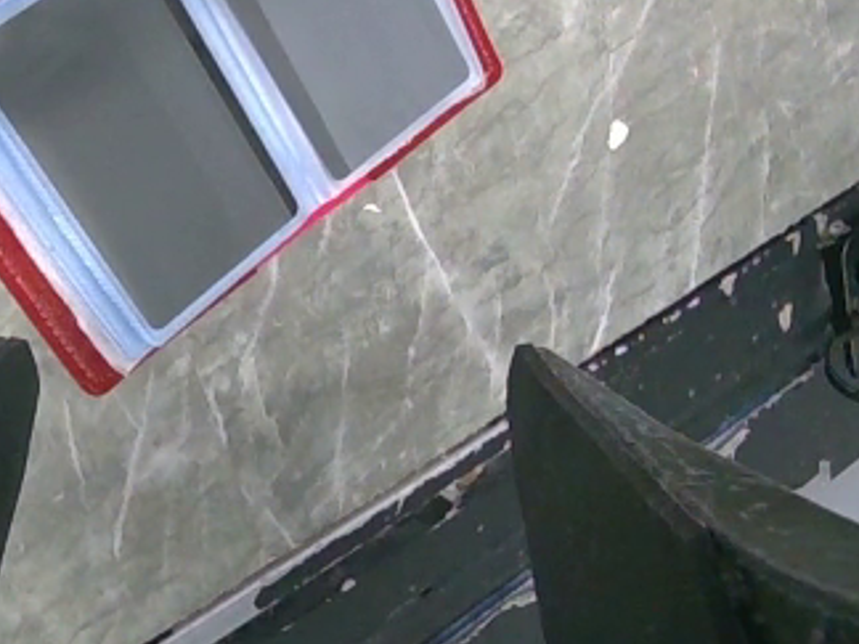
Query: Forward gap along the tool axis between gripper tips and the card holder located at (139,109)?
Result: 10.9 cm.
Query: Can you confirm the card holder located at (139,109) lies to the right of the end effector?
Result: No.
